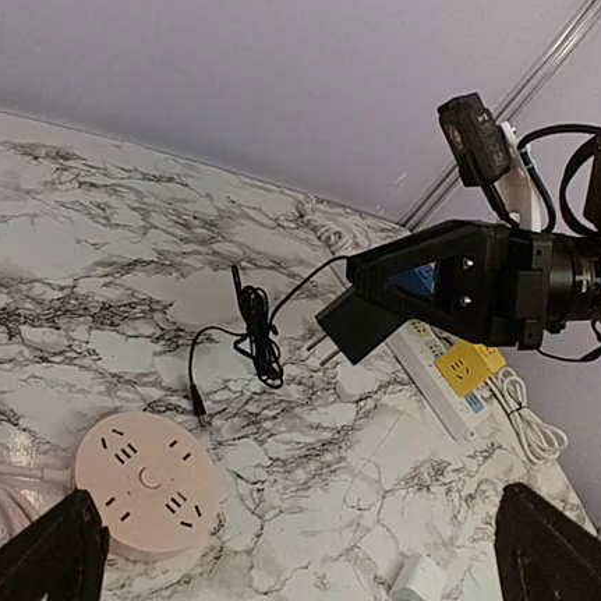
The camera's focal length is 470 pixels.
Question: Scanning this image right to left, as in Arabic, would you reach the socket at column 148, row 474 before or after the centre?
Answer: after

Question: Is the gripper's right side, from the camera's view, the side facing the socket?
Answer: no

